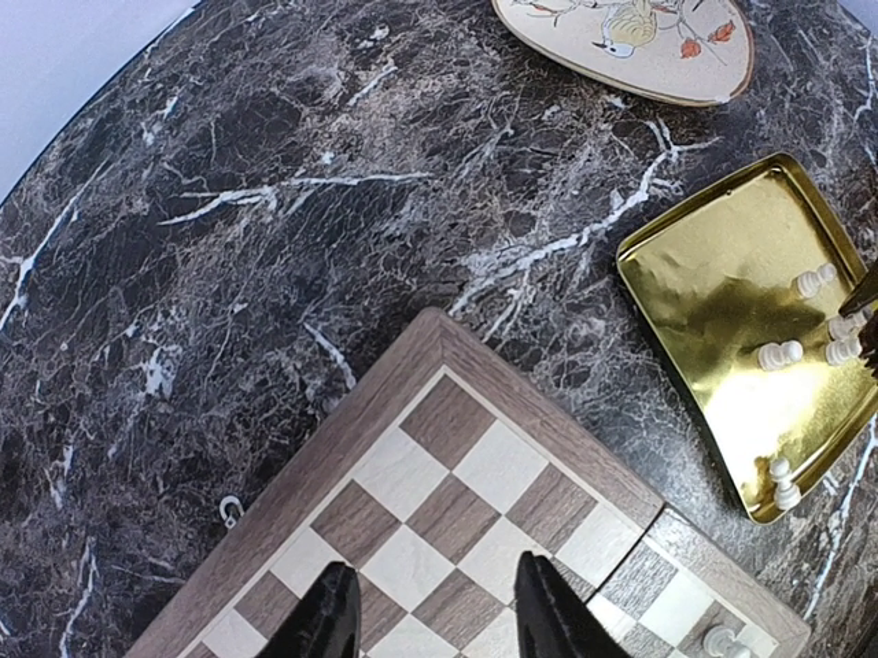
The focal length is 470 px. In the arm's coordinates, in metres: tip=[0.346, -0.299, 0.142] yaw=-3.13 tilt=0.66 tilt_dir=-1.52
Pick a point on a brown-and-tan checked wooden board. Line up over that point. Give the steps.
Brown-and-tan checked wooden board: pixel (443, 472)
Spot straight below the gripper: (443, 513)
Gap right in the picture ≈ 0.000 m
Gap up in the picture ≈ 0.018 m
Picture right, in the arm's axes = (cos(yaw), sin(yaw)) = (cos(-3.13), sin(-3.13)) = (-1.000, -0.012)
Picture up, in the arm's axes = (-sin(yaw), cos(yaw)) = (0.012, -1.000)
Move = gap right × picture right + gap up × picture up = 0.000 × (-1.000, -0.012) + 0.018 × (0.012, -1.000) = (0.000, -0.018) m
Target = tip + move = (0.346, -0.299) + (0.000, -0.018) = (0.346, -0.317) m
Distance to move = √(0.000² + (-0.018)²) = 0.018 m
Lined up to begin with (within 0.02 m)? 0.018 < 0.02, so yes
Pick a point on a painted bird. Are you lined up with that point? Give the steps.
Painted bird: pixel (629, 28)
Spot straight below the gripper: (443, 513)
Gap right in the picture ≈ 0.136 m
Gap up in the picture ≈ 0.295 m
Picture right, in the arm's axes = (cos(yaw), sin(yaw)) = (cos(-3.13), sin(-3.13)) = (-1.000, -0.012)
Picture up, in the arm's axes = (-sin(yaw), cos(yaw)) = (0.012, -1.000)
Move = gap right × picture right + gap up × picture up = 0.136 × (-1.000, -0.012) + 0.295 × (0.012, -1.000) = (-0.132, -0.297) m
Target = tip + move = (0.346, -0.299) + (-0.132, -0.297) = (0.214, -0.596) m
Distance to move = √((-0.132)² + (-0.297)²) = 0.325 m
Lined up (within 0.02 m)? 0.325 ≥ 0.02, so no
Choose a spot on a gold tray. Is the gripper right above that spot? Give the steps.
Gold tray: pixel (708, 270)
Spot straight below the gripper: (443, 513)
Gap right in the picture ≈ 0.151 m
Gap up in the picture ≈ 0.116 m
Picture right, in the arm's axes = (cos(yaw), sin(yaw)) = (cos(-3.13), sin(-3.13)) = (-1.000, -0.012)
Picture up, in the arm's axes = (-sin(yaw), cos(yaw)) = (0.012, -1.000)
Move = gap right × picture right + gap up × picture up = 0.151 × (-1.000, -0.012) + 0.116 × (0.012, -1.000) = (-0.150, -0.118) m
Target = tip + move = (0.346, -0.299) + (-0.150, -0.118) = (0.196, -0.417) m
Distance to move = √((-0.150)² + (-0.118)²) = 0.191 m
Lined up (within 0.02 m)? 0.191 ≥ 0.02, so no
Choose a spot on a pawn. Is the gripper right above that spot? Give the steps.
Pawn: pixel (788, 494)
Spot straight below the gripper: (443, 513)
Gap right in the picture ≈ 0.185 m
Gap up in the picture ≈ -0.011 m (measured in the arm's xy plane; from this camera angle, the point appears above the landing spot)
Picture right, in the arm's axes = (cos(yaw), sin(yaw)) = (cos(-3.13), sin(-3.13)) = (-1.000, -0.012)
Picture up, in the arm's axes = (-sin(yaw), cos(yaw)) = (0.012, -1.000)
Move = gap right × picture right + gap up × picture up = 0.185 × (-1.000, -0.012) + (-0.011) × (0.012, -1.000) = (-0.185, 0.009) m
Target = tip + move = (0.346, -0.299) + (-0.185, 0.009) = (0.161, -0.290) m
Distance to move = √((-0.185)² + 0.009²) = 0.185 m
Lined up (within 0.02 m)? 0.185 ≥ 0.02, so no
